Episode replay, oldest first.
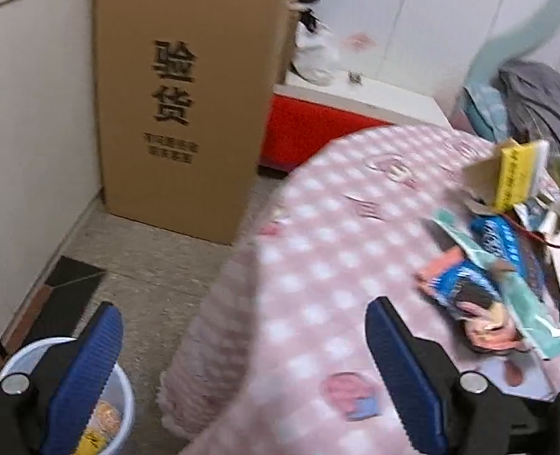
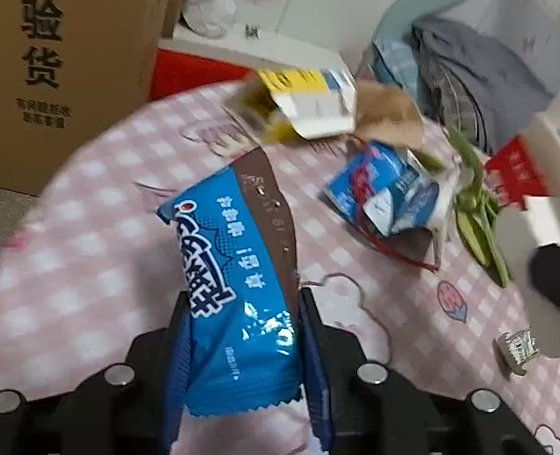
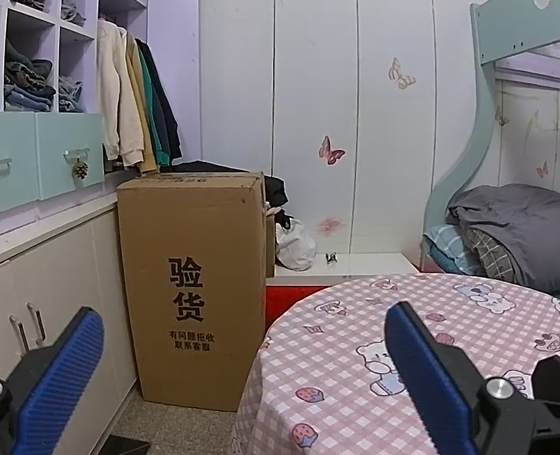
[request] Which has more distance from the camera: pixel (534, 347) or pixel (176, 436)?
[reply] pixel (176, 436)
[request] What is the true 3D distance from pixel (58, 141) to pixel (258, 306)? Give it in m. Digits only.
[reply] 0.784
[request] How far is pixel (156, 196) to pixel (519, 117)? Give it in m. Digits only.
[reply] 1.806
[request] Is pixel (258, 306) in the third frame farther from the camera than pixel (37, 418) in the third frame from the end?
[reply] Yes
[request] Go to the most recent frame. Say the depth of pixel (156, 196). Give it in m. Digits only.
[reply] 1.097
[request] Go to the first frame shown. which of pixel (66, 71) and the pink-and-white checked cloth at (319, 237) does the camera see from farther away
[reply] pixel (66, 71)
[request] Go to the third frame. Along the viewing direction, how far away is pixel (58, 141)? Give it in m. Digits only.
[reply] 0.928
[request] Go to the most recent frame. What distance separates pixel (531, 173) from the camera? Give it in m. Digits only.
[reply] 1.737
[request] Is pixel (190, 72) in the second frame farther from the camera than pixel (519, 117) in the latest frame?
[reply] No
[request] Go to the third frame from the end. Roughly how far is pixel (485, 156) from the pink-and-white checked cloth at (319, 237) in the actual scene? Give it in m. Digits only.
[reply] 0.299
